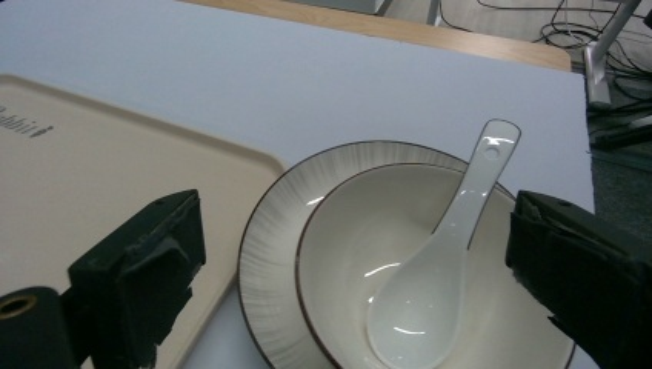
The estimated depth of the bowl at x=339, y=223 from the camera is 17.1 cm.
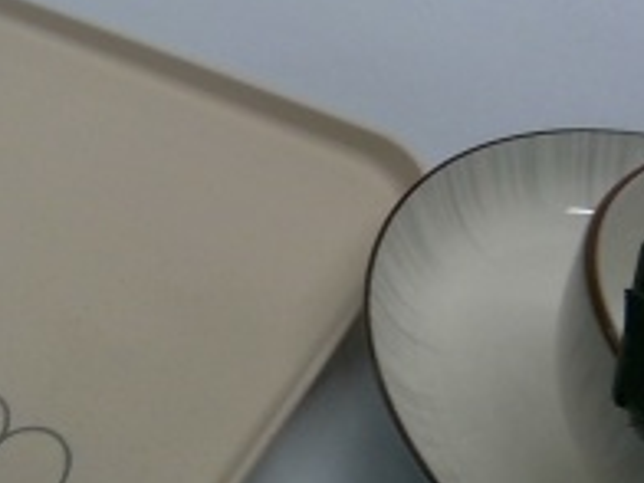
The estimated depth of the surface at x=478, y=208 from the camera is 24.6 cm.
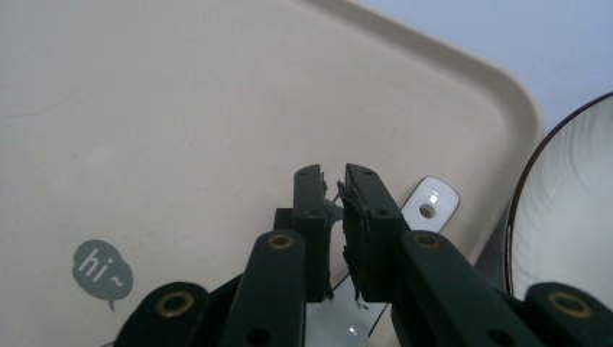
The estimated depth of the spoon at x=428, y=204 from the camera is 13.3 cm.
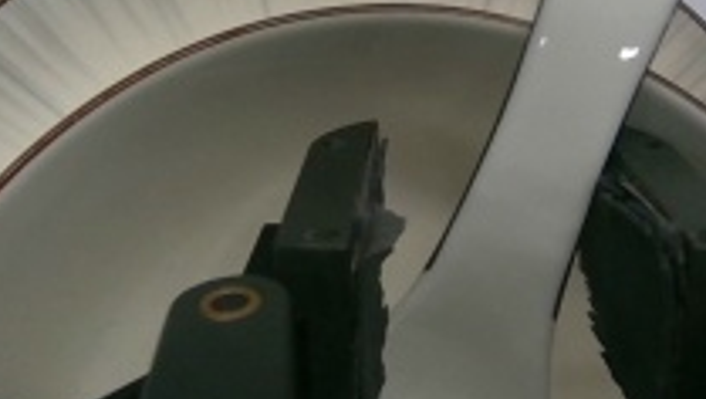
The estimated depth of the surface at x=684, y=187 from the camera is 8.0 cm.
